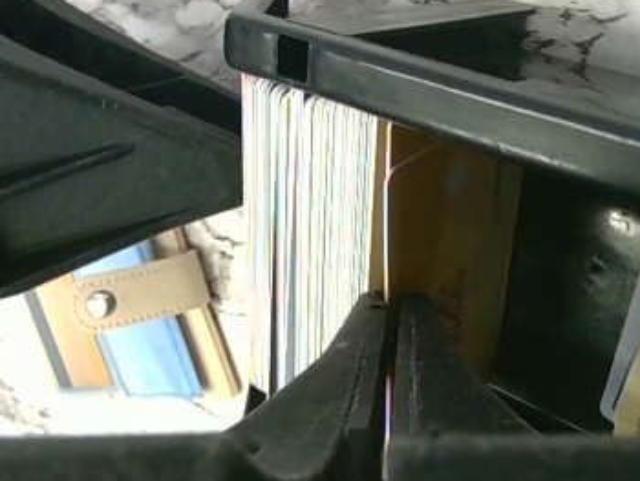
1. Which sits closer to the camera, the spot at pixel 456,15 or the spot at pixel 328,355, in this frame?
The spot at pixel 328,355 is nearer the lens.
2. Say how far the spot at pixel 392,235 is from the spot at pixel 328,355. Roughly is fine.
I get 0.04 meters.
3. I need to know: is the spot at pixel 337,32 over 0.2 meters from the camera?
nope
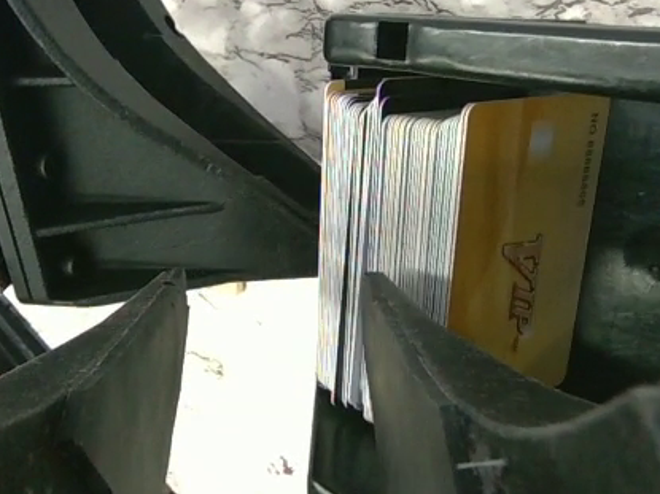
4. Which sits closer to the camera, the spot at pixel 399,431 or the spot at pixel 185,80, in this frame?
The spot at pixel 399,431 is nearer the lens.
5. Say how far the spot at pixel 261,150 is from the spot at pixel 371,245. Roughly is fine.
I get 0.06 meters.
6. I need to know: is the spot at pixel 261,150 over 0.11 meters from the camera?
yep
